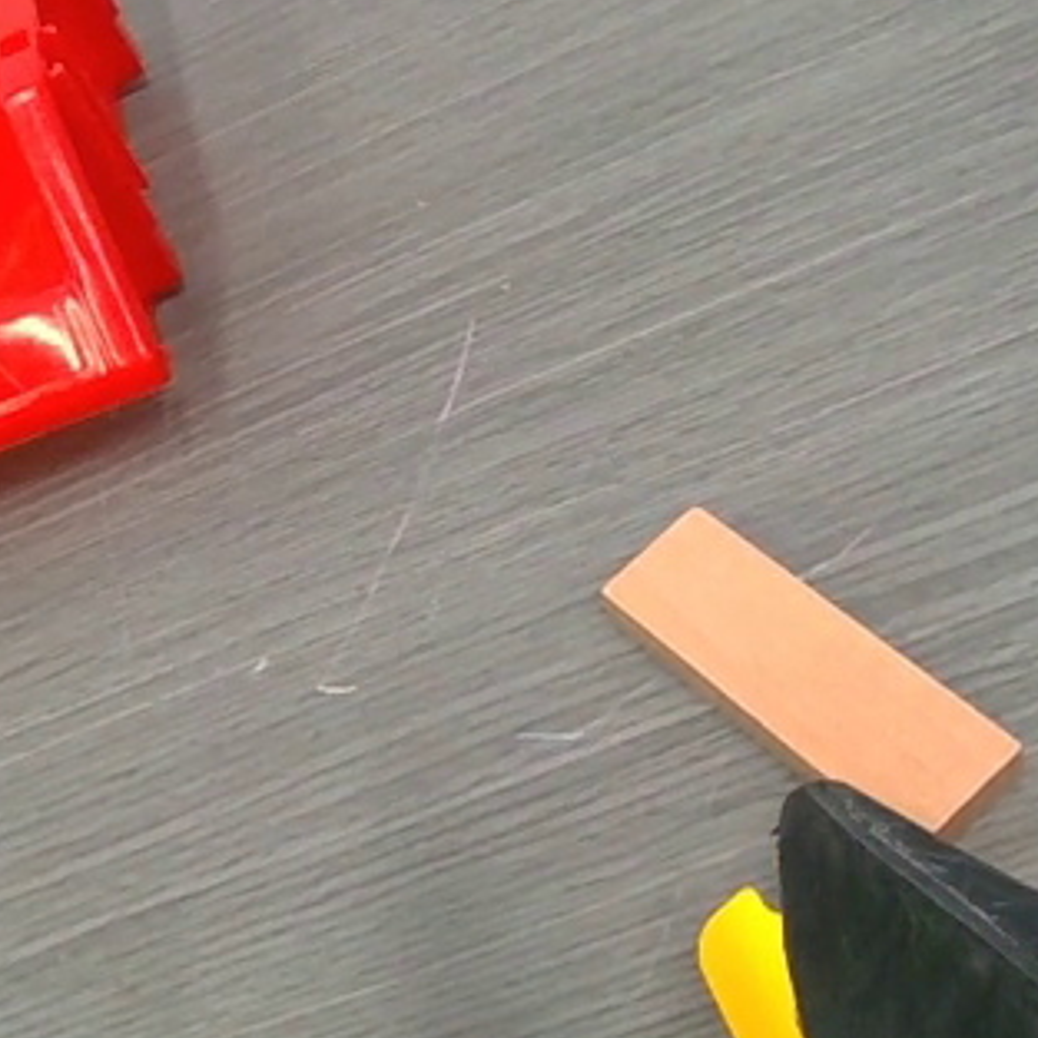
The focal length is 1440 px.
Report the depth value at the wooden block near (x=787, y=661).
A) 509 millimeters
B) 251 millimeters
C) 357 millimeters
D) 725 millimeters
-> B
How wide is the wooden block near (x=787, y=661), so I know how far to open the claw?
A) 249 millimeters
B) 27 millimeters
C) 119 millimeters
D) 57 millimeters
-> B
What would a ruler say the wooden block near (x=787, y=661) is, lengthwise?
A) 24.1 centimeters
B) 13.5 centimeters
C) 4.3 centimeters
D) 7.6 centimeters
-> D
